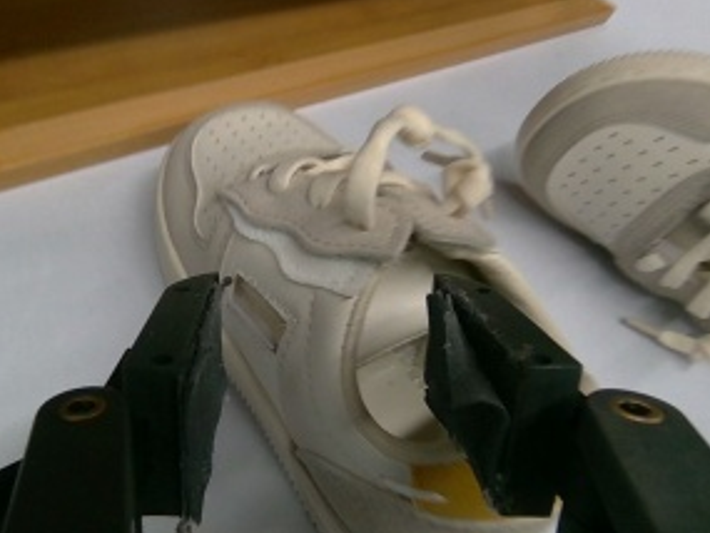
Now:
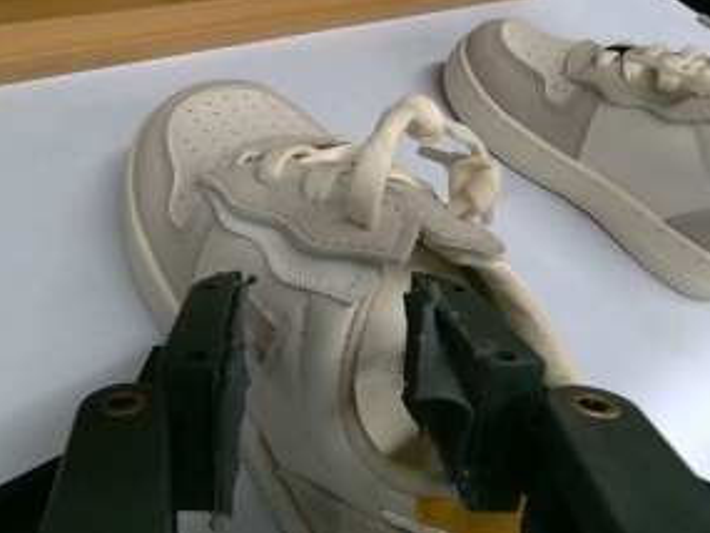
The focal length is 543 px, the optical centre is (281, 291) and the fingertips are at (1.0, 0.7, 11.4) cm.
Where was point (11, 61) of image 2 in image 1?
[119, 138]
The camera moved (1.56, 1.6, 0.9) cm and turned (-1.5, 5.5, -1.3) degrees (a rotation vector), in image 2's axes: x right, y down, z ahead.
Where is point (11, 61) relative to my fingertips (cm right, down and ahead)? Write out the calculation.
Match in image 1: (119, 138)
Lens distortion: small
Corrected for the turn = (119, 138) rotated by (1.5, -5.5, 1.3) degrees = (63, 113)
Disparity in x = 63 - 11 = 52 px
Pixels from centre = 63 - 281 = -218 px
Depth = (focal length * move right - pixels from centre * move ahead) / disparity = (543 * 1.56 - (-218) * 0.9) / 52 = (847.08 - (-196.2)) / 52 = 1043.28 / 52 = 20.1 cm
Right of the camera ~ -10.2 cm
Down from the camera ~ -8.6 cm
Offset = (right, down, depth) - fingertips = (-10.2, -8.6, 20.1) - (1.0, 0.7, 11.4) = (-11.2, -9.3, 8.7) cm
Between the fingers? no
